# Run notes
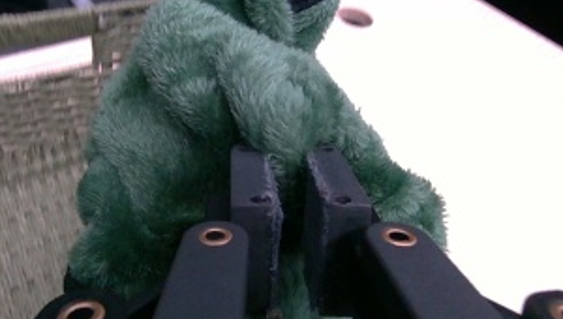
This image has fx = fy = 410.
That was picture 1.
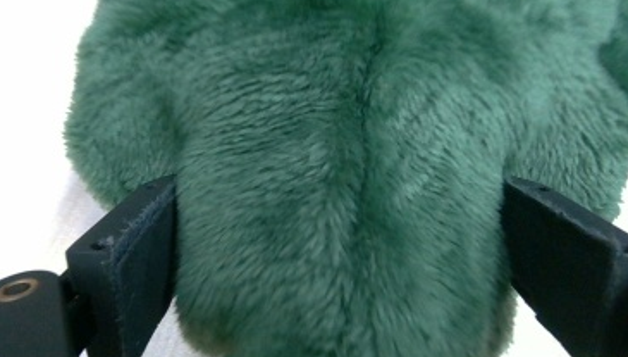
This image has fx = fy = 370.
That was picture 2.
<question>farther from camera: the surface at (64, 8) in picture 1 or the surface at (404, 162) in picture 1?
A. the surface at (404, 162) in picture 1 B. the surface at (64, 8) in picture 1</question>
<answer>B</answer>
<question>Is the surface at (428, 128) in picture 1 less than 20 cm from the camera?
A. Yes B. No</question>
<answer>B</answer>
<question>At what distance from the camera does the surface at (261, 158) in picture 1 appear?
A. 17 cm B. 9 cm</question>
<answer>B</answer>
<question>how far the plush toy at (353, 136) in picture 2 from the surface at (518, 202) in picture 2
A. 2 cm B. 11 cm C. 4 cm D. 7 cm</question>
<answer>C</answer>
